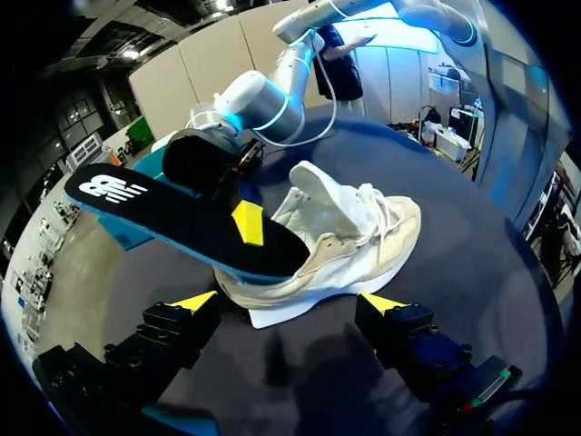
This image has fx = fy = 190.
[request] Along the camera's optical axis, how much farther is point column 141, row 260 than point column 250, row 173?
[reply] About 0.148m further away.
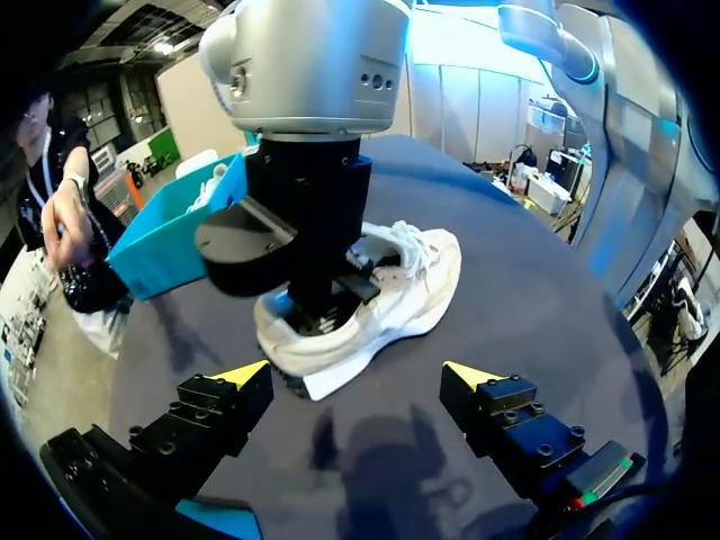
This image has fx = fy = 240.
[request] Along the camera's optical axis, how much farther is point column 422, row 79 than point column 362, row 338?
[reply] About 1.296m further away.
